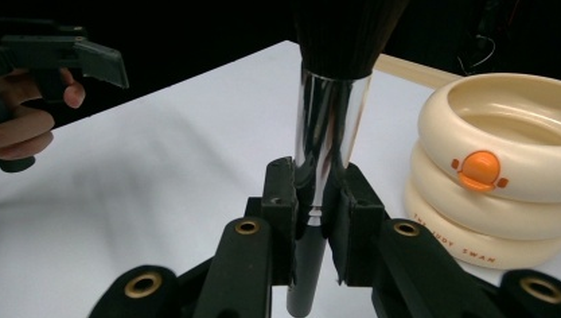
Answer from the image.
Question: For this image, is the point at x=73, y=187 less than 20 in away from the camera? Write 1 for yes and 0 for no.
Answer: 1

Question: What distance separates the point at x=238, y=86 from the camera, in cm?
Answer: about 45.1 cm

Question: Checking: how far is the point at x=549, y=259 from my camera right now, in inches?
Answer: about 7.2 in

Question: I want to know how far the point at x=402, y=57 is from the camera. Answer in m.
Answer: about 1.352 m

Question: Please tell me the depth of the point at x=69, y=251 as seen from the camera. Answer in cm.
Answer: about 25.2 cm

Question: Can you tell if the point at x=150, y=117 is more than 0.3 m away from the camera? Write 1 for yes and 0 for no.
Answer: 1

